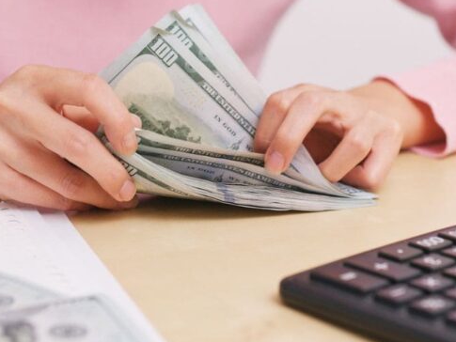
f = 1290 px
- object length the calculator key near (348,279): 30 mm
